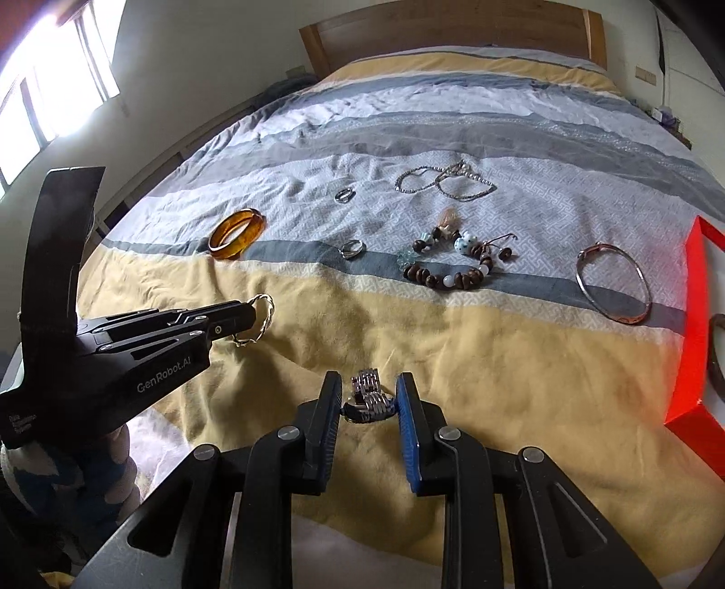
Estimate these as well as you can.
From where the picture was taken, the point at column 325, row 334 is about 0.178 m away.
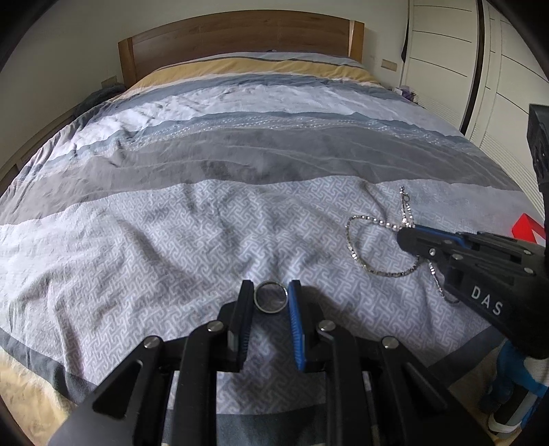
From where the picture was taken, the point at column 238, row 136 is about 0.263 m away.
